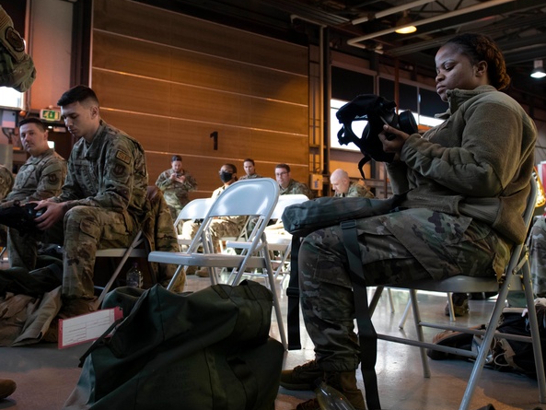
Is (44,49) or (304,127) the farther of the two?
(304,127)

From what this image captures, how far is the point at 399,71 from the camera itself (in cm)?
1530

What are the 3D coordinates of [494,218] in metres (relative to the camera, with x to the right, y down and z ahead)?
(0.70, 0.04, 1.90)

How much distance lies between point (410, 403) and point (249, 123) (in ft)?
34.1

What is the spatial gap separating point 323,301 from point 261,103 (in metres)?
10.9

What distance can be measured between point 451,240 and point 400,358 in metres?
1.27

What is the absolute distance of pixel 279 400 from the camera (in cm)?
222

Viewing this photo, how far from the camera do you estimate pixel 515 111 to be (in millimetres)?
1948

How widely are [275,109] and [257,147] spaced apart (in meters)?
1.03

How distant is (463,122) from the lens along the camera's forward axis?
6.57ft

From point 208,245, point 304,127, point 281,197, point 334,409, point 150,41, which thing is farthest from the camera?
point 304,127

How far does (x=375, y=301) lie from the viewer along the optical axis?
2.34 m

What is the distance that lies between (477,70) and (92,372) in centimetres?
163

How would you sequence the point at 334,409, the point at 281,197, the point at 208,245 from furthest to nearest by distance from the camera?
1. the point at 281,197
2. the point at 208,245
3. the point at 334,409

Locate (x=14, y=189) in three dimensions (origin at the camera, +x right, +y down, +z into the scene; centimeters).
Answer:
(-218, -13, 497)

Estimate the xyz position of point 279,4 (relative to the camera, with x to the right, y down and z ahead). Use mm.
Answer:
(126, -3985, 11671)

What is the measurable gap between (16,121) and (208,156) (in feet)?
12.1

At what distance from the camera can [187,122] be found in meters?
11.2

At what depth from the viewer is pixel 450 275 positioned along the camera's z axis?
188cm

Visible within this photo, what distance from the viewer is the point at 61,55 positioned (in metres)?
9.67

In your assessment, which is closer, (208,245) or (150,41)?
(208,245)

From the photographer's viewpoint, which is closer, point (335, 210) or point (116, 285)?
point (335, 210)

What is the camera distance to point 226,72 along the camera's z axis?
1185 centimetres
